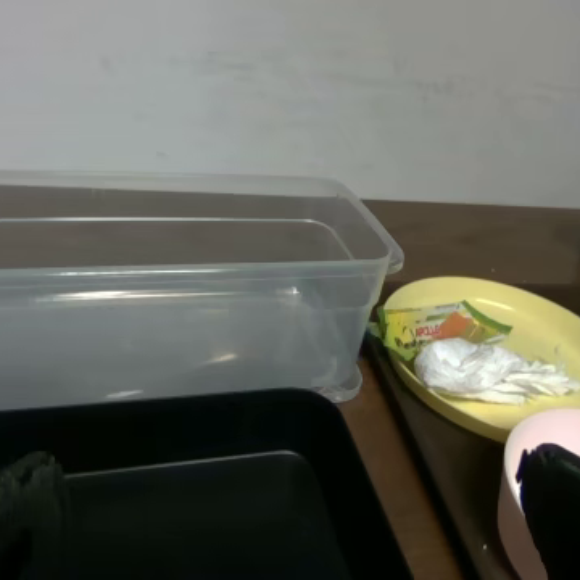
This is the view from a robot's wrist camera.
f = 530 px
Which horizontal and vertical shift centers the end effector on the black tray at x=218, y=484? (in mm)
37 left; 143 down
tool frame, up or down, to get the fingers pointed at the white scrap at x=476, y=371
down
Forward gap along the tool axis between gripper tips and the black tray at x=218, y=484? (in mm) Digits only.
134
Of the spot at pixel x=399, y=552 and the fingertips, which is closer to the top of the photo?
the fingertips
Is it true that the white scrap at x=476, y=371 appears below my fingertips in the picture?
no
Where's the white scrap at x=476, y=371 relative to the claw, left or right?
right
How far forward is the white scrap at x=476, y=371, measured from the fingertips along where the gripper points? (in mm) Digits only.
212
